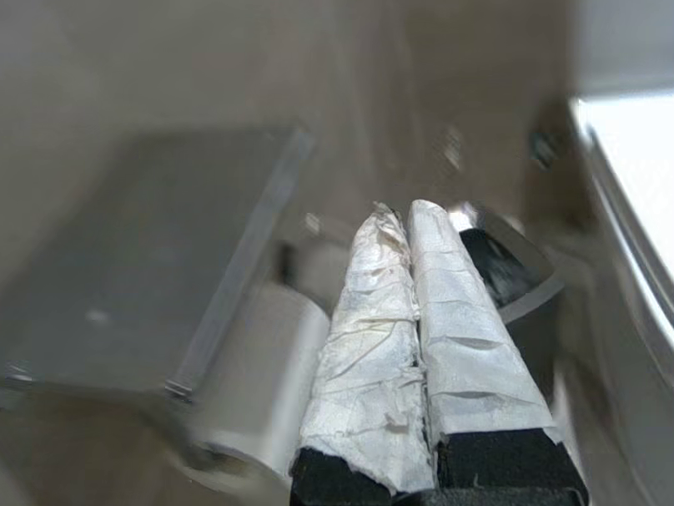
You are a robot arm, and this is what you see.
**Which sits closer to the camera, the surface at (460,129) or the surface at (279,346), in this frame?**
Should be the surface at (279,346).

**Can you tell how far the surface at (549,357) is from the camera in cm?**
Looks like 76.7cm.

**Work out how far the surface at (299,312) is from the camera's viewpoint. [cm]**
32.2cm.

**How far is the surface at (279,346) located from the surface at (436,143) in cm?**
~93.4cm

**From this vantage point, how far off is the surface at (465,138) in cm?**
The depth is 113.6cm.

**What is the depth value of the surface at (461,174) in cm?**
Looks like 120.1cm.

